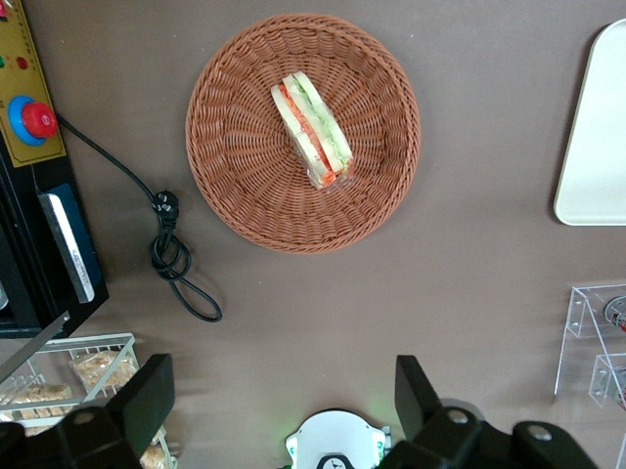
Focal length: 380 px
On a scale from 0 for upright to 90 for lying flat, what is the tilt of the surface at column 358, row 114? 83°
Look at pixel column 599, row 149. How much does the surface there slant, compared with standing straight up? 88°
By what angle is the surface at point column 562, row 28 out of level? 0°
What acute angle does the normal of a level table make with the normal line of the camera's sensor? 21°
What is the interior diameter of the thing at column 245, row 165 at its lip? 27.4 cm
